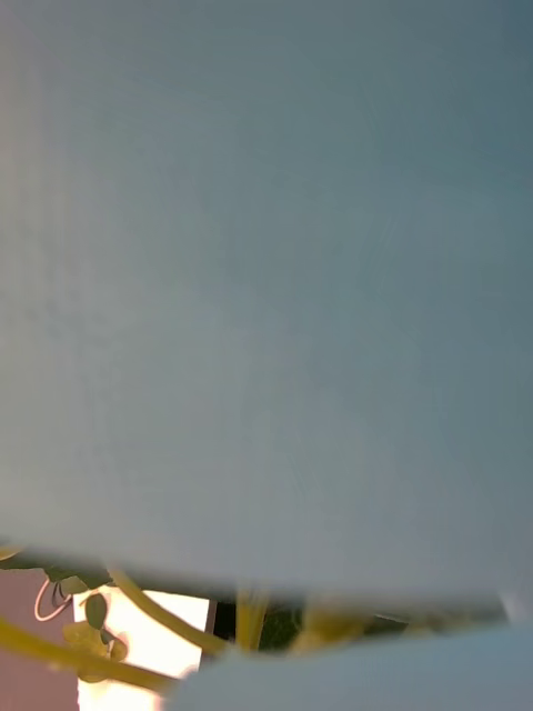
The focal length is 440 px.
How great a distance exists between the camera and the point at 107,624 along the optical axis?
56.1 centimetres
